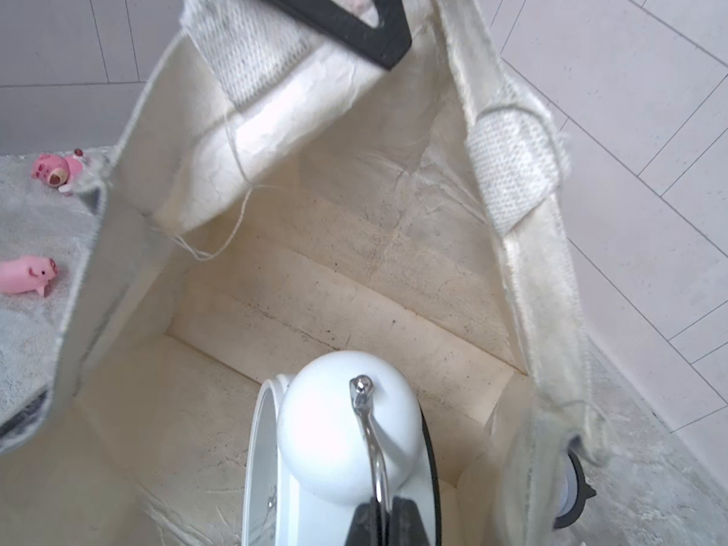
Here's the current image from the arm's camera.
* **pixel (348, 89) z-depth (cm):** 16
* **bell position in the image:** (341, 413)
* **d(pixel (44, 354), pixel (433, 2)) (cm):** 44
